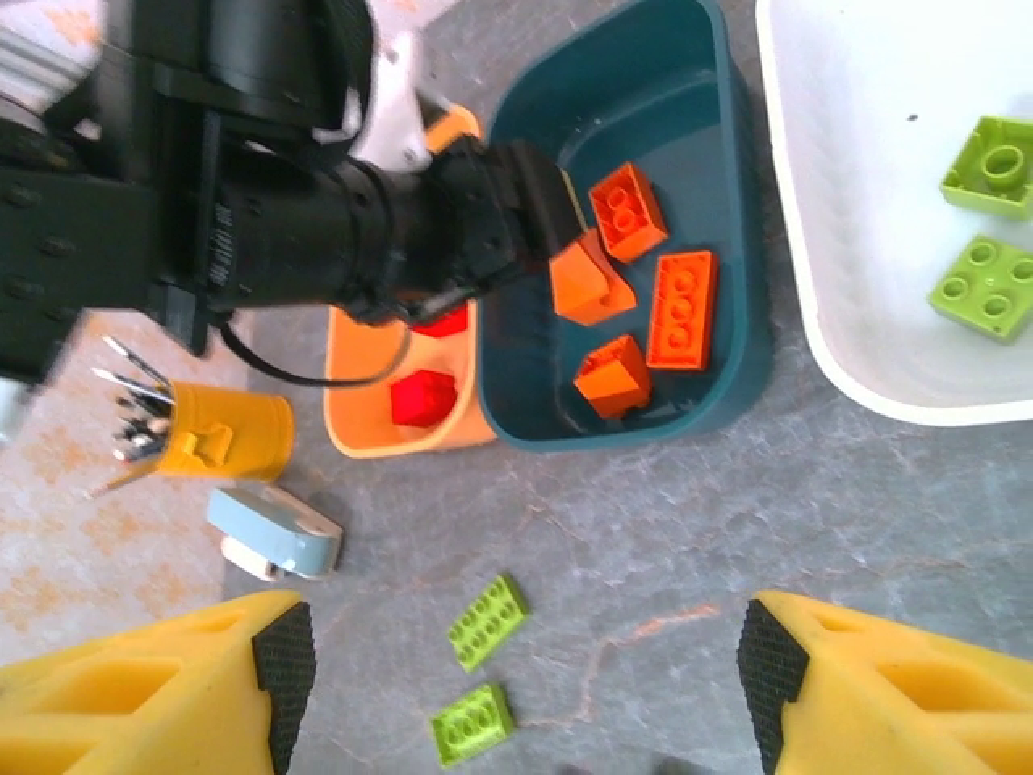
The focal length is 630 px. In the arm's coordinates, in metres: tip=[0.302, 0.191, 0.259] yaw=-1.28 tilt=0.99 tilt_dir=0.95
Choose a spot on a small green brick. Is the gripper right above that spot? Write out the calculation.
Small green brick: at (475, 722)
Going straight down, the gripper lands at: (917, 579)
Offset right in the picture ~ -0.257 m
Offset up in the picture ~ -0.092 m
Picture right, in the arm's axes = (cos(yaw), sin(yaw)) = (cos(-1.28), sin(-1.28)) = (0.287, -0.958)
Picture up, in the arm's axes = (-sin(yaw), cos(yaw)) = (0.958, 0.287)
Move = offset right * picture right + offset up * picture up = -0.257 * (0.287, -0.958) + (-0.092) * (0.958, 0.287) = (-0.162, 0.220) m
Goal = tip + move = (0.302, 0.191) + (-0.162, 0.220) = (0.140, 0.411) m
Length of the move = sqrt((-0.162)**2 + 0.220**2) = 0.273 m
Lined up (within 0.02 m)? 0.273 >= 0.02, so no
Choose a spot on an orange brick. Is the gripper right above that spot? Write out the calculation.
Orange brick: at (686, 275)
Going straight down, the gripper lands at: (917, 579)
Offset right in the picture ~ -0.085 m
Offset up in the picture ~ 0.160 m
Picture right, in the arm's axes = (cos(yaw), sin(yaw)) = (cos(-1.28), sin(-1.28)) = (0.287, -0.958)
Picture up, in the arm's axes = (-sin(yaw), cos(yaw)) = (0.958, 0.287)
Move = offset right * picture right + offset up * picture up = -0.085 * (0.287, -0.958) + 0.160 * (0.958, 0.287) = (0.129, 0.127) m
Goal = tip + move = (0.302, 0.191) + (0.129, 0.127) = (0.431, 0.318) m
Length of the move = sqrt(0.129**2 + 0.127**2) = 0.181 m
Lined up (within 0.02 m)? 0.181 >= 0.02, so no
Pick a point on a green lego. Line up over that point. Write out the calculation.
Green lego: at (985, 291)
Going straight down, the gripper lands at: (917, 579)
Offset right in the picture ~ 0.044 m
Offset up in the picture ~ 0.110 m
Picture right, in the arm's axes = (cos(yaw), sin(yaw)) = (cos(-1.28), sin(-1.28)) = (0.287, -0.958)
Picture up, in the arm's axes = (-sin(yaw), cos(yaw)) = (0.958, 0.287)
Move = offset right * picture right + offset up * picture up = 0.044 * (0.287, -0.958) + 0.110 * (0.958, 0.287) = (0.118, -0.011) m
Goal = tip + move = (0.302, 0.191) + (0.118, -0.011) = (0.420, 0.180) m
Length of the move = sqrt(0.118**2 + (-0.011)**2) = 0.119 m
Lined up already (within 0.02 m)? 0.119 >= 0.02, so no
